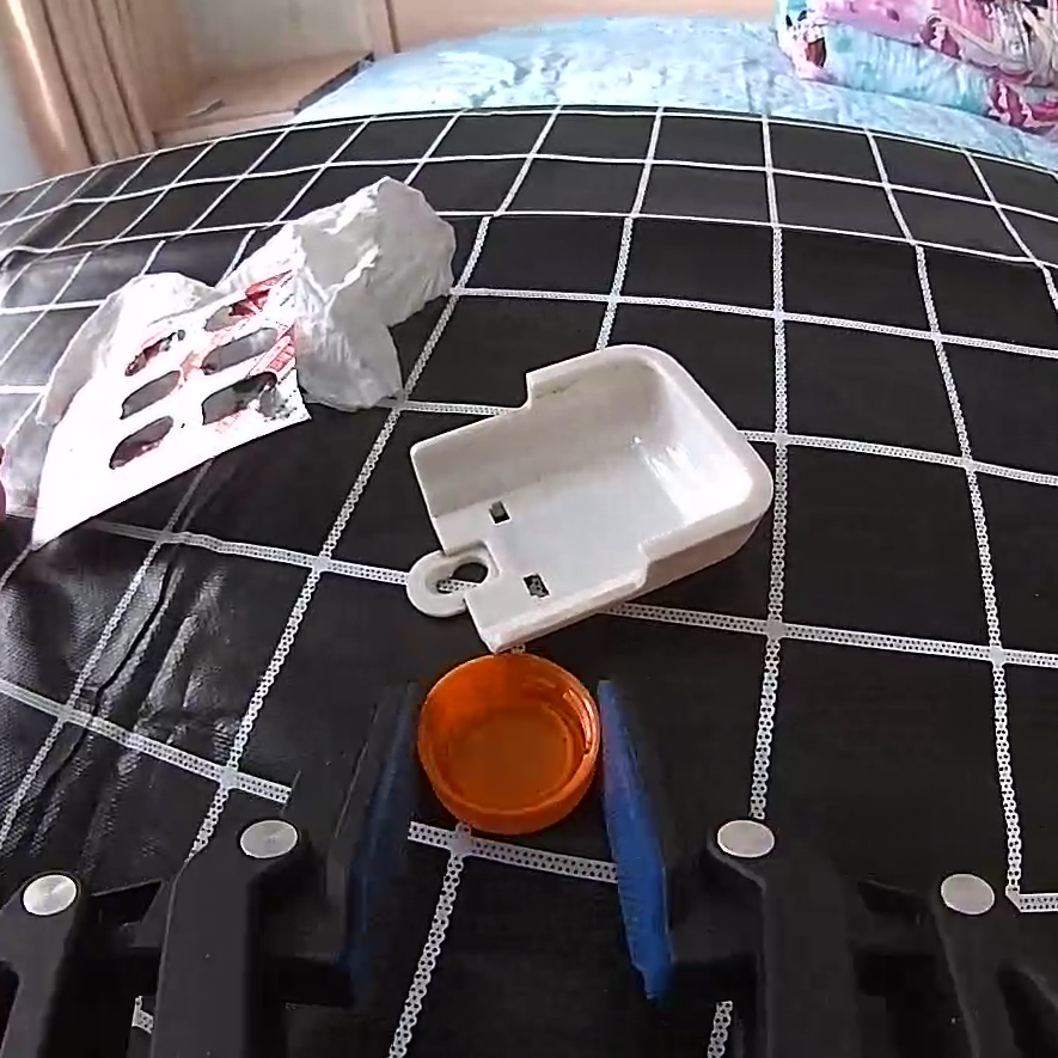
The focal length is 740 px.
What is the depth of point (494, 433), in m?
0.16
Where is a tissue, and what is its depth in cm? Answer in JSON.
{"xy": [368, 288], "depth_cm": 19.0}
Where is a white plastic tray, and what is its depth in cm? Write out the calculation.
Pixel: (595, 491)
Opposite edges: (414, 564), (729, 418)
Size in the image = √((729 − 414)² + (564 − 418)²) = 347 px
True size ≈ 7.0 cm
Distance = focal length × true size / size in the image = 740 × 7.0 / 347 = 14.9 cm
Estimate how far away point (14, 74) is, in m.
1.14
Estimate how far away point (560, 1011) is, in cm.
9.6
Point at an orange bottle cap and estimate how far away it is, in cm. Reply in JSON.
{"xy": [509, 757], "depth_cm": 11.9}
